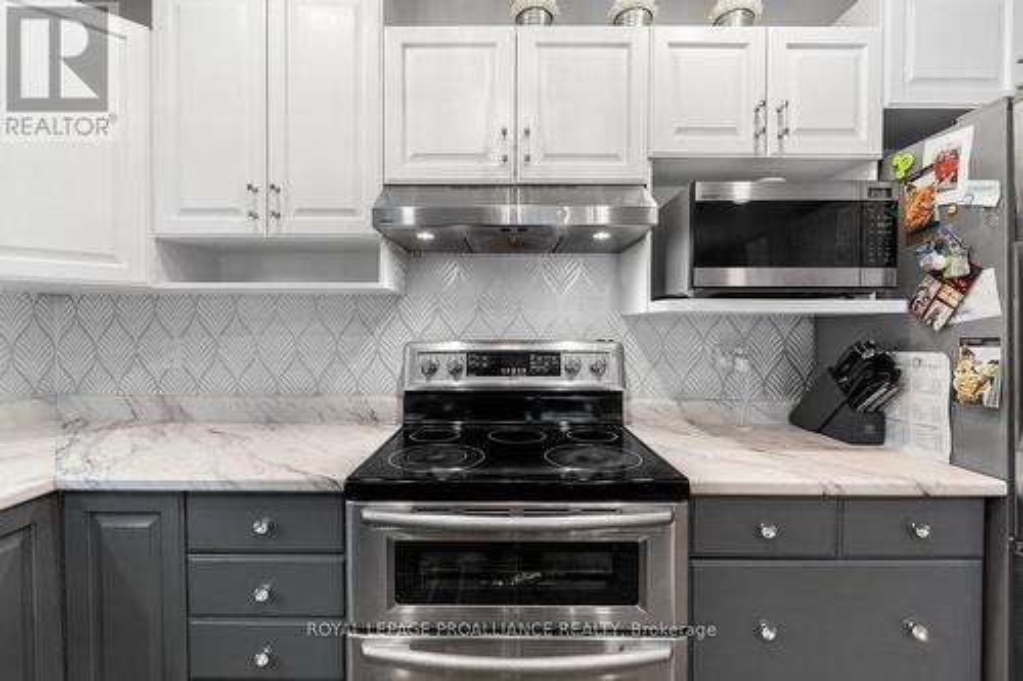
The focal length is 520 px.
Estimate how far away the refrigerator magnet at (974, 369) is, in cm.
125.2
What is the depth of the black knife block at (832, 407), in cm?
167.5
